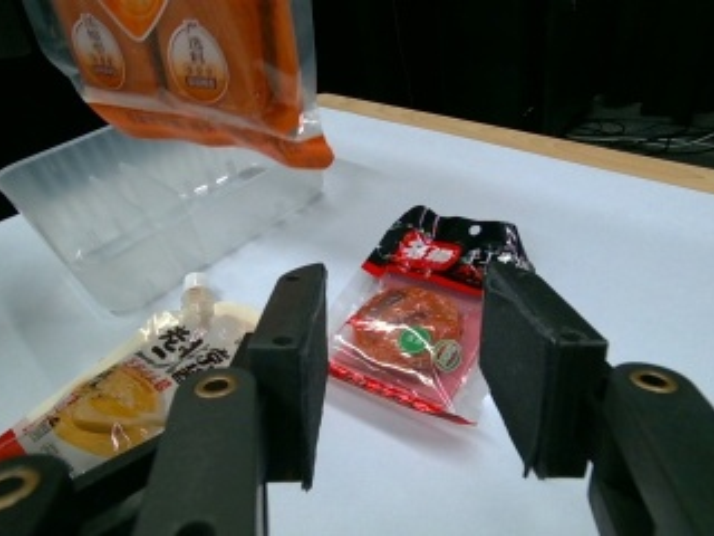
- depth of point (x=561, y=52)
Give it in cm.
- around 156.8 centimetres
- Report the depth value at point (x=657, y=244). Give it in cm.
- around 31.6 centimetres
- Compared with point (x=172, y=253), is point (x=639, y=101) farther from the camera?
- yes
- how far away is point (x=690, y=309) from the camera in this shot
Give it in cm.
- around 26.8 centimetres
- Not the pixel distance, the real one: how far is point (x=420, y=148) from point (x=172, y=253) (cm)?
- around 26.9 centimetres
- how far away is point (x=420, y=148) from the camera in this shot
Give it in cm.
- around 49.8 centimetres
